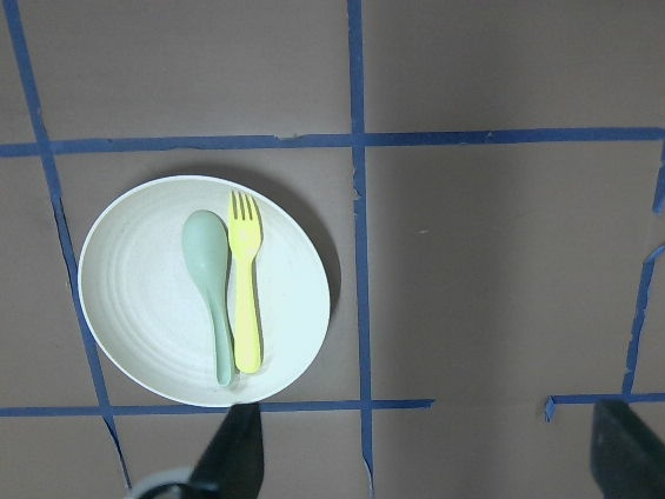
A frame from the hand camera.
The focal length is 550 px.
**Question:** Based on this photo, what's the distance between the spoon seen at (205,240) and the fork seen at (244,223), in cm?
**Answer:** Approx. 3.7 centimetres

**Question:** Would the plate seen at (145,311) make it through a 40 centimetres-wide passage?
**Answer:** Yes

